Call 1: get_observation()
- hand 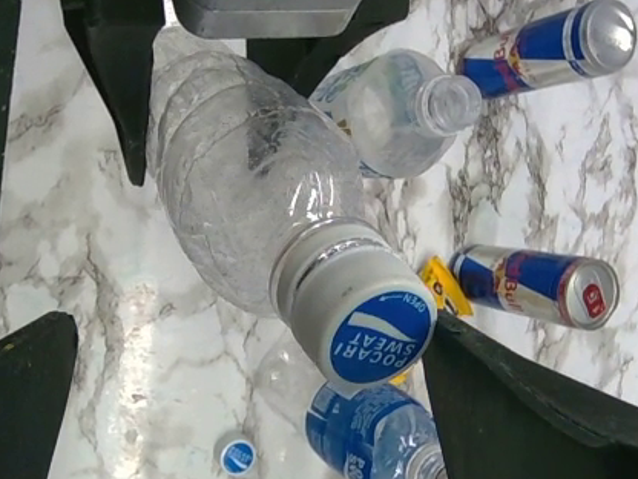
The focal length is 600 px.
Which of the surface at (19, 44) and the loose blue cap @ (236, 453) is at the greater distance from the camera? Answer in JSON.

{"result": "loose blue cap @ (236, 453)"}

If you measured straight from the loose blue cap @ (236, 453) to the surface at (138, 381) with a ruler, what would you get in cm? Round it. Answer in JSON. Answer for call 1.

{"result_cm": 10}

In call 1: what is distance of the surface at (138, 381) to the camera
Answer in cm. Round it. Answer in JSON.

{"result_cm": 44}

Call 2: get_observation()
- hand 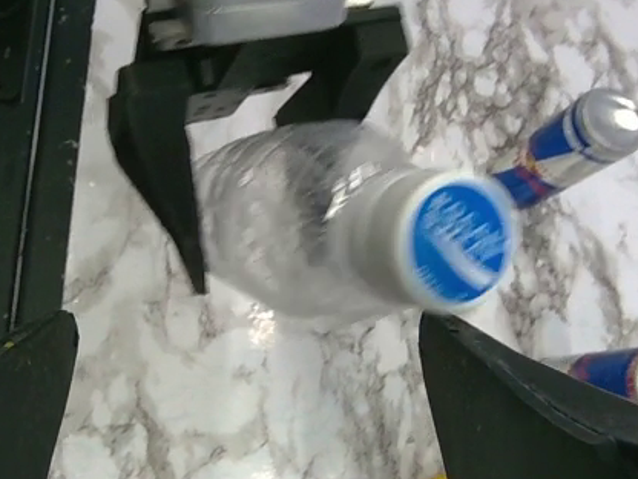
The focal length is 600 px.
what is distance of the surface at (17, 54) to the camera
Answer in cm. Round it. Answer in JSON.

{"result_cm": 48}

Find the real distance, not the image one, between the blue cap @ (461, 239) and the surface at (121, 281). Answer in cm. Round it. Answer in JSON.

{"result_cm": 39}

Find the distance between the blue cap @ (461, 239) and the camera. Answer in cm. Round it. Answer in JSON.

{"result_cm": 12}

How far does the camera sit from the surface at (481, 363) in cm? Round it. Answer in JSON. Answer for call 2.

{"result_cm": 11}

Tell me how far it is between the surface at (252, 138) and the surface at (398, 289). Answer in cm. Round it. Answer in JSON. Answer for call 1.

{"result_cm": 6}

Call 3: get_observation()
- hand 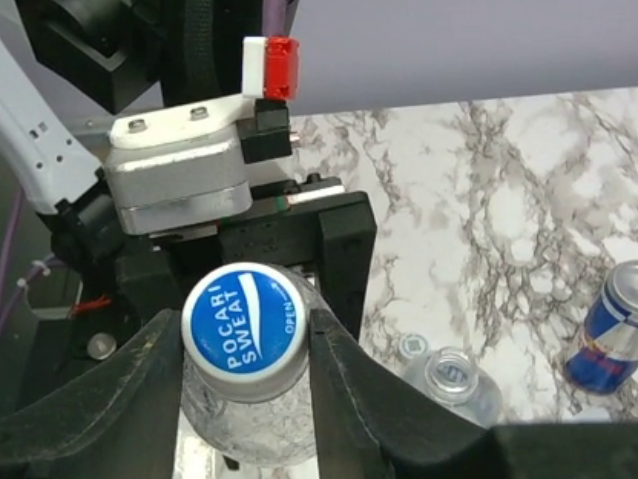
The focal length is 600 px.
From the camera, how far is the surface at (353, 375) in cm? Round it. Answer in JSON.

{"result_cm": 10}

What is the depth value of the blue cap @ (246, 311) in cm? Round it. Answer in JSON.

{"result_cm": 14}

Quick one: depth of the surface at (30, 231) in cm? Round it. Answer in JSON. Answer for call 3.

{"result_cm": 70}

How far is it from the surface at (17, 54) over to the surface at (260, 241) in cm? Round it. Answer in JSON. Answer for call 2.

{"result_cm": 42}

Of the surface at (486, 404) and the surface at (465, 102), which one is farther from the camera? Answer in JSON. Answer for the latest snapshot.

{"result": "surface at (465, 102)"}

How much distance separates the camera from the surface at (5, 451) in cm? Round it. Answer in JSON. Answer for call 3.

{"result_cm": 6}

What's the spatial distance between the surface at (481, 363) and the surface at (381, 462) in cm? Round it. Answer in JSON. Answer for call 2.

{"result_cm": 39}

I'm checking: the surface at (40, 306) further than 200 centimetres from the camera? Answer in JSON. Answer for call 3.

{"result": false}

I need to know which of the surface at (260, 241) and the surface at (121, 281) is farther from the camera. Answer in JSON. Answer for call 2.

{"result": "surface at (121, 281)"}

